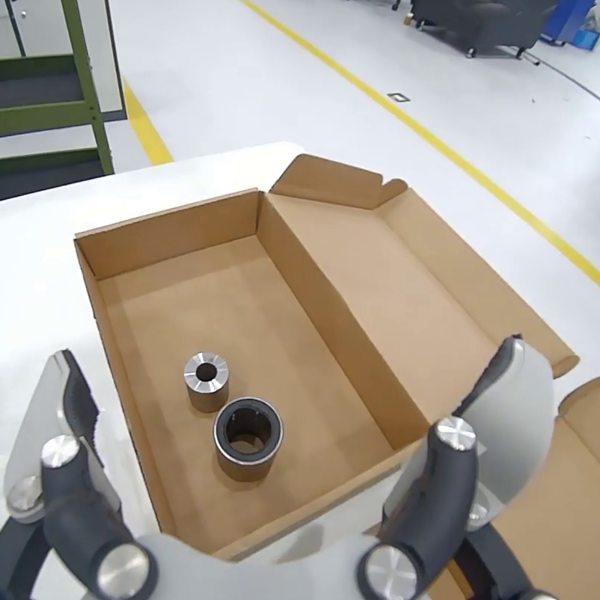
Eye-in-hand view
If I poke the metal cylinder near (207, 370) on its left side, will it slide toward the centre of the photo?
Yes
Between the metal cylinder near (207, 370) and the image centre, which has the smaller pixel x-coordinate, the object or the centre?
The object
